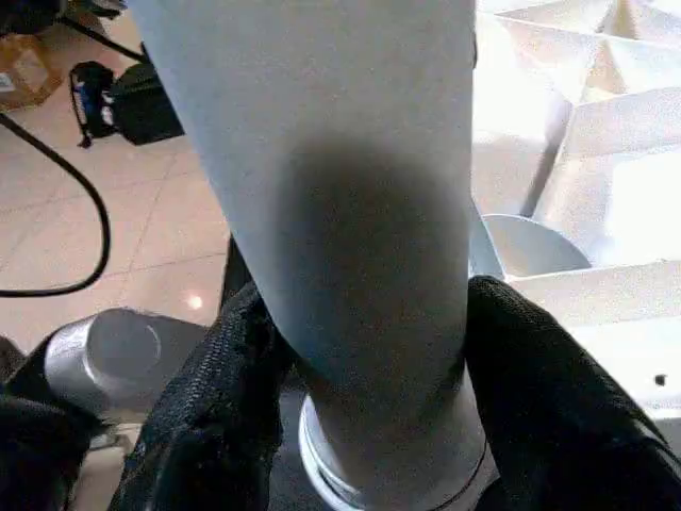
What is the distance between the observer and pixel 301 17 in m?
0.047

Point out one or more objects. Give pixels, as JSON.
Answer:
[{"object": "black cable", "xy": [105, 230]}]
